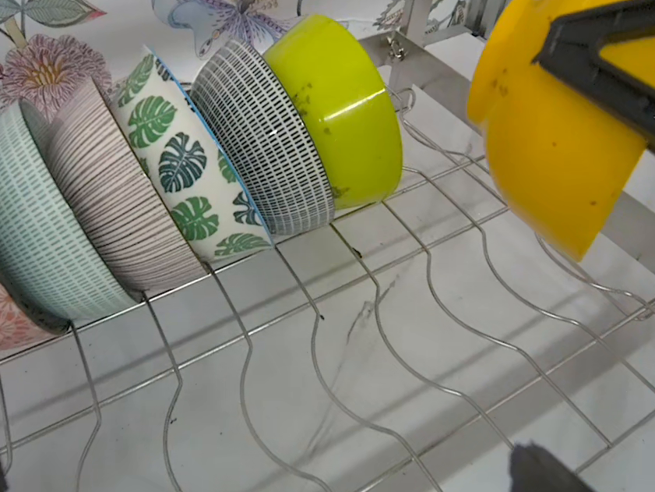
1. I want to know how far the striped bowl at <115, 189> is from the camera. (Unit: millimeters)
213 mm
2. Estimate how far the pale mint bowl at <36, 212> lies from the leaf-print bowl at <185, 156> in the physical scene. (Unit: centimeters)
6.5 cm
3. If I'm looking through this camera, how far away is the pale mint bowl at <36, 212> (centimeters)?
19.9 cm
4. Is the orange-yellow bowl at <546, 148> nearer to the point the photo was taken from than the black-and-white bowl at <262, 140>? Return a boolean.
true
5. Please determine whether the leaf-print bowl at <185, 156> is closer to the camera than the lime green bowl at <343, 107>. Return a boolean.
true
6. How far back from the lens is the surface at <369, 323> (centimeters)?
32.7 cm
